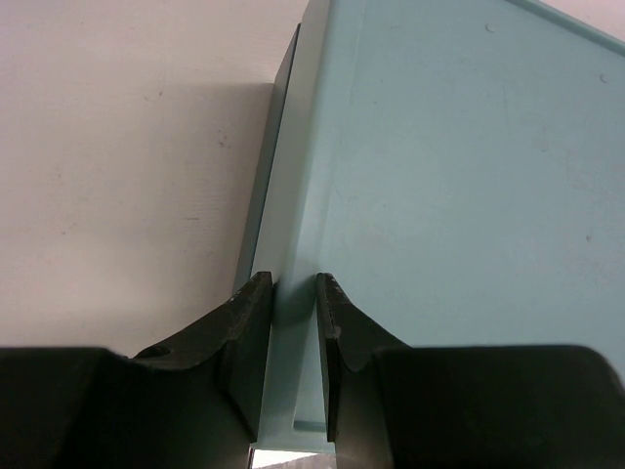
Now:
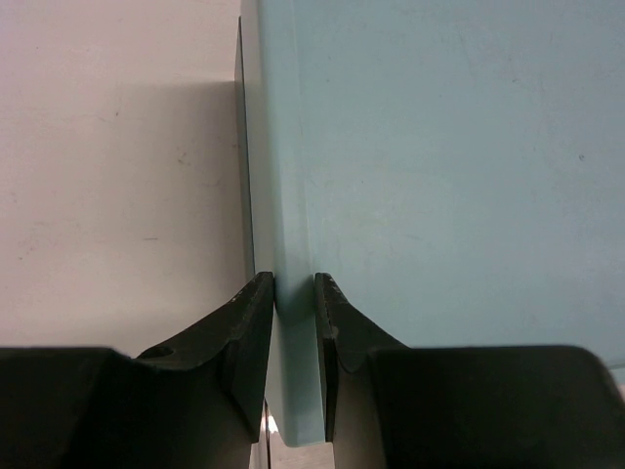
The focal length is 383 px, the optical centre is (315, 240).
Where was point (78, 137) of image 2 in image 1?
[122, 114]
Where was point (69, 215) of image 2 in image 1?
[113, 191]
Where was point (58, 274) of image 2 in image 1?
[101, 249]
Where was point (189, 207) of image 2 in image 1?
[230, 188]
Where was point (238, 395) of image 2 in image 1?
on the gripper
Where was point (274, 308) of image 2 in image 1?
moved
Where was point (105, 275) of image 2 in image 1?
[148, 251]
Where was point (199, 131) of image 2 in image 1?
[240, 114]
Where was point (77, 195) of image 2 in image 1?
[121, 172]
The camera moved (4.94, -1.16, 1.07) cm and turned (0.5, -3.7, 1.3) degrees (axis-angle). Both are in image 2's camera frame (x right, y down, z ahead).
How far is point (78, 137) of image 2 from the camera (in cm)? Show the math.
Same point in image 1: (122, 114)
Lens distortion: small
With the camera's turn undone = (122, 114) rotated by (-0.5, 3.7, -1.3) degrees = (150, 125)
Disparity in x = 150 − 78 = 72 px
Pixels from centre = 150 − 315 = -165 px
Depth = (focal length × move right − pixels from centre × move ahead) / disparity = (383 × 4.94 − (-165) × 1.07) / 72 = (1892.02 − (-176.55)) / 72 = 2068.57 / 72 = 28.7 cm
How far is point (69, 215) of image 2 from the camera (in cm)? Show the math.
Same point in image 1: (113, 191)
Lens distortion: small
With the camera's turn undone = (113, 191) rotated by (-0.5, 3.7, -1.3) degrees = (143, 200)
Disparity in x = 143 − 69 = 74 px
Pixels from centre = 143 − 315 = -172 px
Depth = (focal length × move right − pixels from centre × move ahead) / disparity = (383 × 4.94 − (-172) × 1.07) / 74 = (1892.02 − (-184.04)) / 74 = 2076.06 / 74 = 28.1 cm
